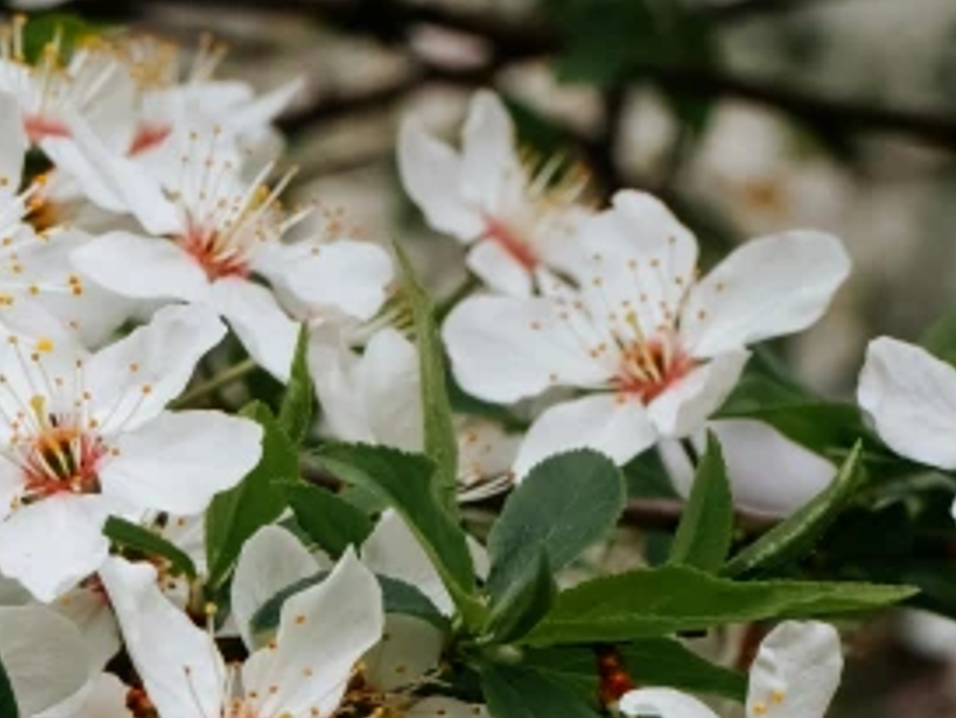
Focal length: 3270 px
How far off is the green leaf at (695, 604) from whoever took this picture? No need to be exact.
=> The camera is 19 centimetres from the green leaf at (695, 604).
